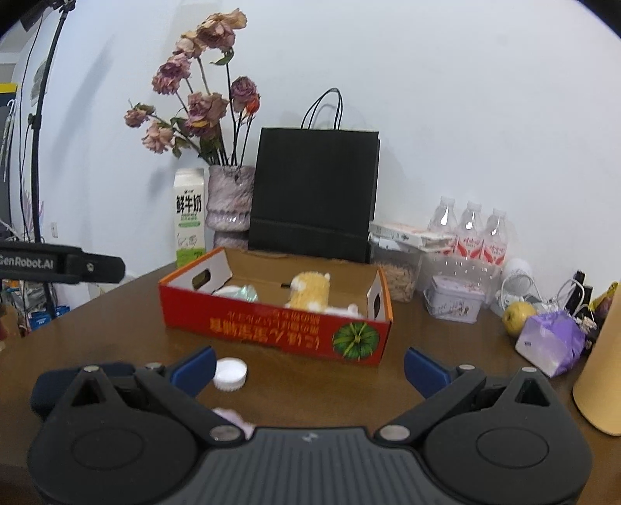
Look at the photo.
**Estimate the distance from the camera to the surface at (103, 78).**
72.2 cm from the camera.

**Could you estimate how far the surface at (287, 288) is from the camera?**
Estimated at 58.1 cm.

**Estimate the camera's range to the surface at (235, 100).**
Depth: 45.8 cm.

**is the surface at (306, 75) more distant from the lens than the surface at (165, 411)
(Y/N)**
Y.

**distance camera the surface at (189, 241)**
Around 61.8 cm.

